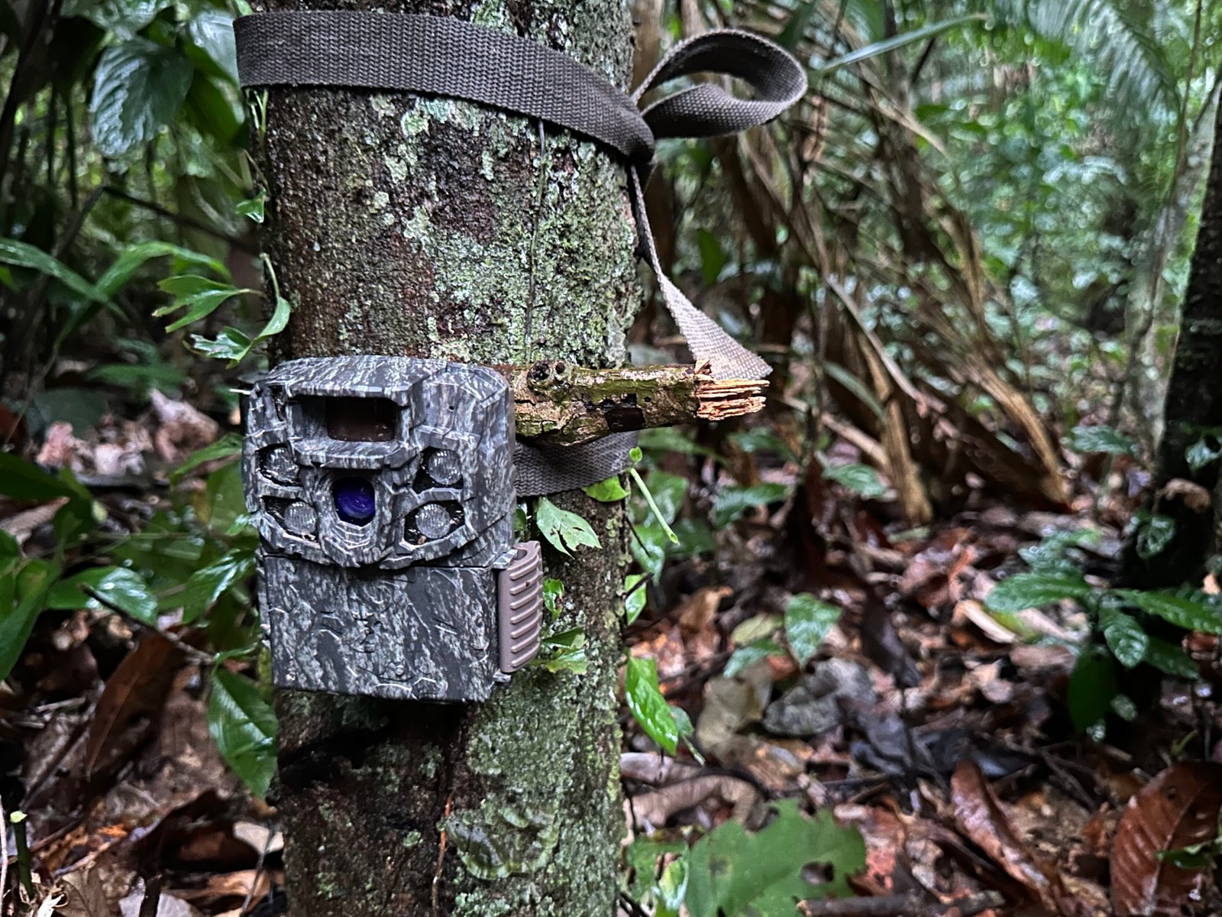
Input: What distance separates the twig located at 621,399 from the camera? A rough figure will do. Reply in plain English.
Output: In camera coordinates, the twig located at 621,399 has a depth of 396 millimeters.
Input: How far back from the lens is the strap loop? A rough figure will do. Reply in plain English.
Output: The strap loop is at a depth of 415 millimeters.
Input: Depth estimate for pixel 480,442, please. A rough figure will do. Reply in plain English.
Output: The z-distance from the camera to pixel 480,442 is 382 millimeters.
Input: The camouflage camera housing: less than 500 millimeters from camera?
Output: yep
